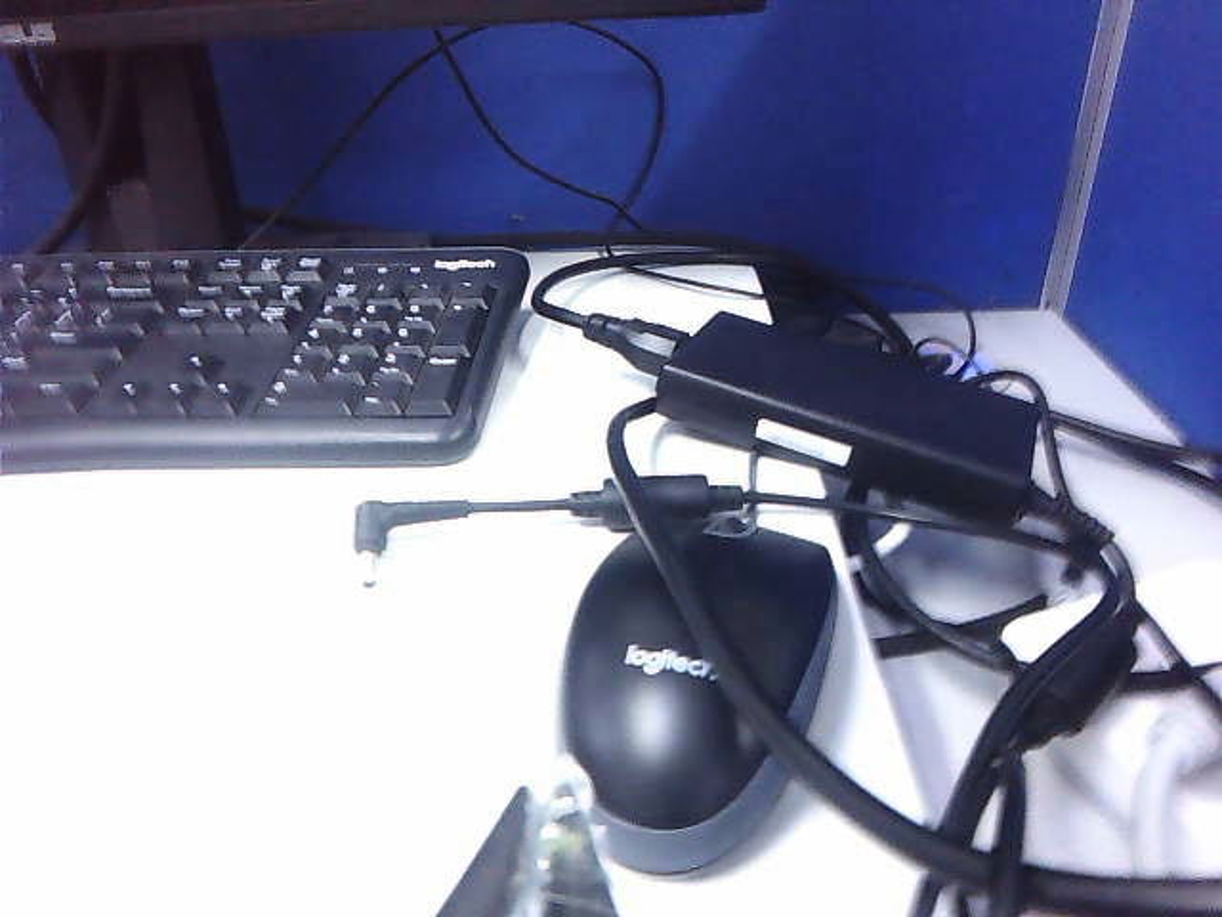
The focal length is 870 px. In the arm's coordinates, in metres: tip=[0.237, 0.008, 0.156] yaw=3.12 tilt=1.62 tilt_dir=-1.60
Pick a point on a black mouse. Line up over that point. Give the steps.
Black mouse: at (695, 669)
Going straight down, the gripper lands: below the image
Error right in the image: about 0.018 m
Error up in the image: about 0.071 m
Image right, in the arm's axes = (cos(yaw), sin(yaw)) = (cos(3.12), sin(3.12)) = (-1.000, 0.022)
Image up, in the arm's axes = (-sin(yaw), cos(yaw)) = (-0.022, -1.000)
Move = error right * image right + error up * image up = 0.018 * (-1.000, 0.022) + 0.071 * (-0.022, -1.000) = (-0.020, -0.071) m
Goal = tip + move = (0.237, 0.008) + (-0.020, -0.071) = (0.217, -0.063) m
Length of the move = sqrt((-0.020)^2 + (-0.071)^2) = 0.074 m
Lined up before moving (within 0.02 m)? 0.074 >= 0.02, so no
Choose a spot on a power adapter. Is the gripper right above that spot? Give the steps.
Power adapter: at (848, 411)
Going straight down, the gripper lands: below the image
Error right in the image: about 0.080 m
Error up in the image: about 0.208 m
Image right, in the arm's axes = (cos(yaw), sin(yaw)) = (cos(3.12), sin(3.12)) = (-1.000, 0.022)
Image up, in the arm's axes = (-sin(yaw), cos(yaw)) = (-0.022, -1.000)
Move = error right * image right + error up * image up = 0.080 * (-1.000, 0.022) + 0.208 * (-0.022, -1.000) = (-0.085, -0.206) m
Goal = tip + move = (0.237, 0.008) + (-0.085, -0.206) = (0.152, -0.198) m
Length of the move = sqrt((-0.085)^2 + (-0.206)^2) = 0.223 m
Lined up (within 0.02 m)? 0.223 >= 0.02, so no
